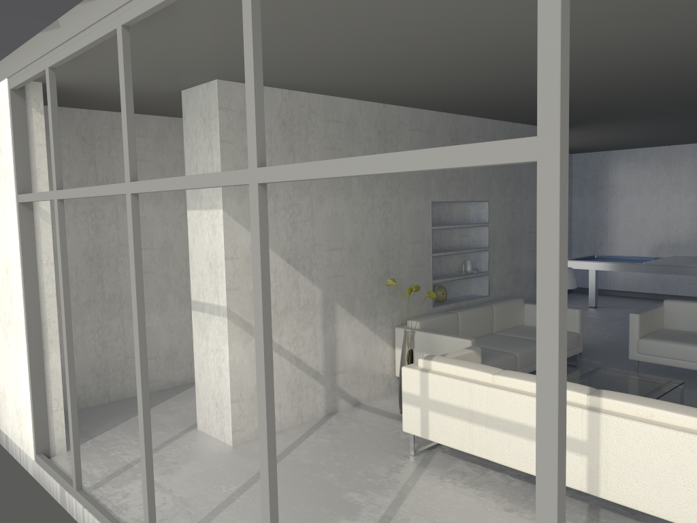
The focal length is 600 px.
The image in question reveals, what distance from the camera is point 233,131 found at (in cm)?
409

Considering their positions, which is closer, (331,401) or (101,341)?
(331,401)

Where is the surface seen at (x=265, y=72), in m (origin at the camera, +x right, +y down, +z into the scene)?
(-0.53, -1.19, 3.82)

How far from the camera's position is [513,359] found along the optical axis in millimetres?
5085

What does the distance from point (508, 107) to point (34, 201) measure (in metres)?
3.94

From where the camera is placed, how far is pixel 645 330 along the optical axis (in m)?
5.69

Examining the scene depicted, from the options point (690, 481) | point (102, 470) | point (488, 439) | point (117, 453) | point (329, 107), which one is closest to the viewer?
point (690, 481)

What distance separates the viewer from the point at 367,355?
5.09 metres

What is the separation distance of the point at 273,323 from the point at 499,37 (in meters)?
2.44

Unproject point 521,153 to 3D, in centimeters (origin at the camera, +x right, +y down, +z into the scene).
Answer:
(35, -22, 124)

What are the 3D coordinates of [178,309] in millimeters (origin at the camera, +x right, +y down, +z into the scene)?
(-1593, 450, 5661)

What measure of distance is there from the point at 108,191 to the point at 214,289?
152 centimetres

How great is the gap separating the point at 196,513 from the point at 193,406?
1.87 meters

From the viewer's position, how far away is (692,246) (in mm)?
9473

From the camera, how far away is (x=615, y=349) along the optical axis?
265 inches

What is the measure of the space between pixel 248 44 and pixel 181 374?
4.38m

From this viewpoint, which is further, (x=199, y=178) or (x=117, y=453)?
(x=117, y=453)

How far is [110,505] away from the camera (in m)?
3.39

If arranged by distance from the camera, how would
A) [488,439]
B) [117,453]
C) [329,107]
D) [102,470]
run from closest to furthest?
[488,439], [102,470], [117,453], [329,107]

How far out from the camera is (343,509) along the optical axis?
10.8ft

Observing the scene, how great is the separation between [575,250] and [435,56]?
8259 mm

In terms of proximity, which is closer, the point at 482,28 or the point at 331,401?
the point at 482,28

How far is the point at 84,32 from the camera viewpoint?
2.86 meters
